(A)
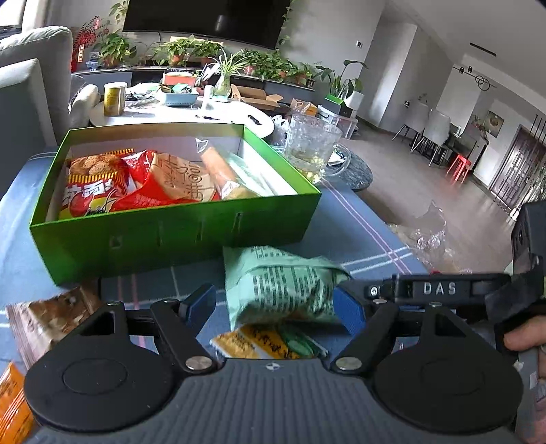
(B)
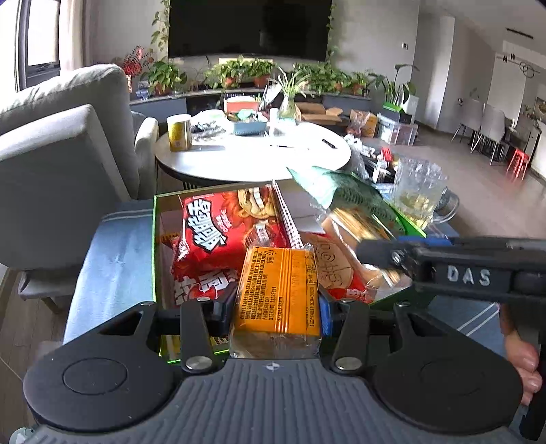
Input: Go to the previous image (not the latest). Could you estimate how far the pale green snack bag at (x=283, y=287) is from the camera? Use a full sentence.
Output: The distance from the camera to the pale green snack bag at (x=283, y=287) is 0.18 m.
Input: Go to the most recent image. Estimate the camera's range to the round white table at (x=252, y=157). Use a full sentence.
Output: The camera sees the round white table at (x=252, y=157) at a depth of 0.79 m.
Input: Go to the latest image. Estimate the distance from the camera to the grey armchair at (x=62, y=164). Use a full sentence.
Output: The grey armchair at (x=62, y=164) lies at roughly 0.30 m from the camera.
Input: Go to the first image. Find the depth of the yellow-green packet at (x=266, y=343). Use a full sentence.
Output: The z-distance from the camera to the yellow-green packet at (x=266, y=343) is 0.17 m.
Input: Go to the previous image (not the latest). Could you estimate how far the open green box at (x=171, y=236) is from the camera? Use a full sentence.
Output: The open green box at (x=171, y=236) sits 0.20 m from the camera.
